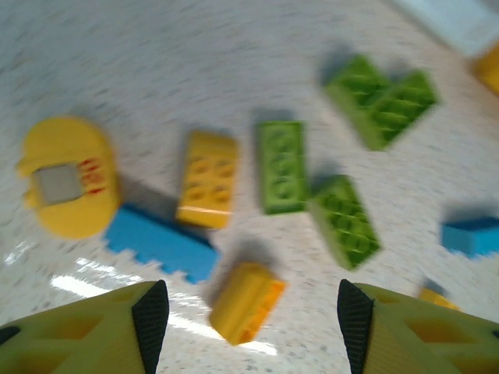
After turning the image 90 degrees clockwise, is the blue brick @ (157, 241) above or below the green brick @ (283, 182)?
Above.

If I want to set a napkin beside the blue brick @ (157, 241) on the side facing the green brick @ (283, 182), which side of the blue brick @ (157, 241) is that in the image, right or left?
Right.

